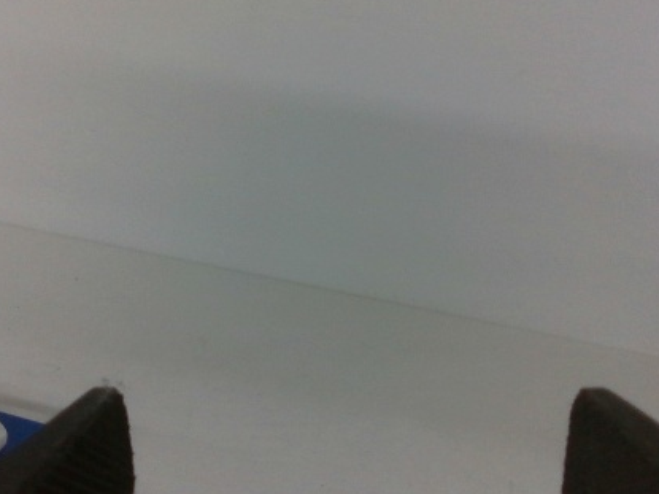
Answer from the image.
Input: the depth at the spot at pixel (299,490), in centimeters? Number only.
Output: 41.2
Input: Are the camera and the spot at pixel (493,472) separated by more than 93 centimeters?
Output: No.
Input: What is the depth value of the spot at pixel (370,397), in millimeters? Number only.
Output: 515
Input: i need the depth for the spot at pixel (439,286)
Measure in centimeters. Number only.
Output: 66.0
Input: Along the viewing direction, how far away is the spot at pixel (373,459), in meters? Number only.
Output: 0.451
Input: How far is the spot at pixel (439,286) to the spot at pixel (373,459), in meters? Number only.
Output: 0.242
